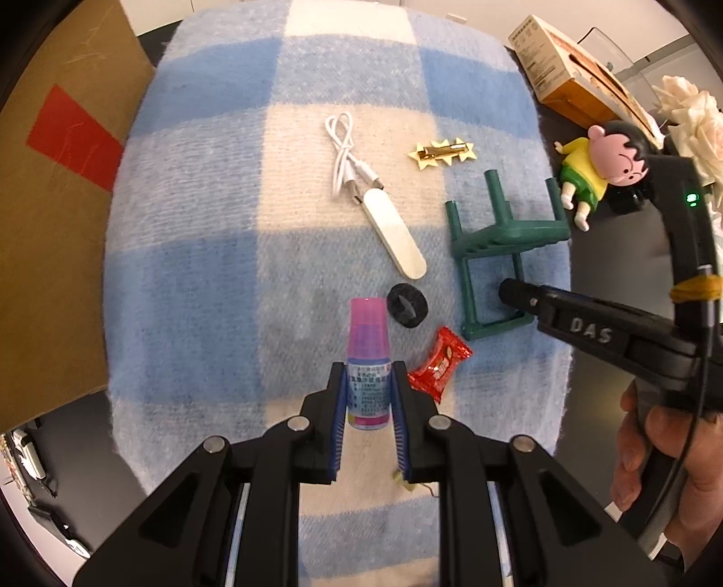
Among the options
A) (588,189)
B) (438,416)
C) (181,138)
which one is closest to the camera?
(438,416)

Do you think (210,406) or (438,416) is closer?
(438,416)

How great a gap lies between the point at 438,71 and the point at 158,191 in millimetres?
256

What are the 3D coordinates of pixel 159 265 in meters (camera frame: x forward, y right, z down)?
(0.143, -0.136, -0.022)

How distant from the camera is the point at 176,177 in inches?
5.72

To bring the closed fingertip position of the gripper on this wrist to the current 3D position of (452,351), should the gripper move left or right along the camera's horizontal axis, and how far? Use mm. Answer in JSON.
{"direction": "right", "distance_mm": 56}

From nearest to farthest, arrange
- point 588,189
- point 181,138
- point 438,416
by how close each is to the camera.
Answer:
point 438,416 < point 181,138 < point 588,189

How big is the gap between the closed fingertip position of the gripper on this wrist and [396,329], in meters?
0.051

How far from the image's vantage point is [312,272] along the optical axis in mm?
165

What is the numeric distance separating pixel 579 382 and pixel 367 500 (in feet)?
0.769

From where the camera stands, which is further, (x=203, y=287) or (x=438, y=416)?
(x=203, y=287)

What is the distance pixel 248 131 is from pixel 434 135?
0.139m

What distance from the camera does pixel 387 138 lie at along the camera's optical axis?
0.177 m

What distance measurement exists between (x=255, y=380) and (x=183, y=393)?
2.14 inches

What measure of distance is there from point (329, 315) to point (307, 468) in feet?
0.353

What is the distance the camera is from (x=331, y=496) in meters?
0.164

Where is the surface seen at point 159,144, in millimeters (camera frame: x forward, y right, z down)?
(141, -157, -116)

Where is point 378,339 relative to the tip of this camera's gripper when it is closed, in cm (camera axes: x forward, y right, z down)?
(-1.7, 0.5, -1.8)

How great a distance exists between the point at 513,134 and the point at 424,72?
0.101m

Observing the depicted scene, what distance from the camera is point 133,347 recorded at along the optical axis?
0.137 metres

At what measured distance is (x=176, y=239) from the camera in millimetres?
146

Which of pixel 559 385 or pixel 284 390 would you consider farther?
pixel 559 385

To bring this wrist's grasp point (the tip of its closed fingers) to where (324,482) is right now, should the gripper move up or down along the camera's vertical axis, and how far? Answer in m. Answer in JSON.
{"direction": "down", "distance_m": 0.019}

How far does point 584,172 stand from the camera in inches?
7.73

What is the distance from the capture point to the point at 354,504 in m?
0.168

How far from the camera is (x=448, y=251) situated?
7.25 inches

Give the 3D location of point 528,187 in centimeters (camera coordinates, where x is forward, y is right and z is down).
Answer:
(20.2, 14.3, -9.8)
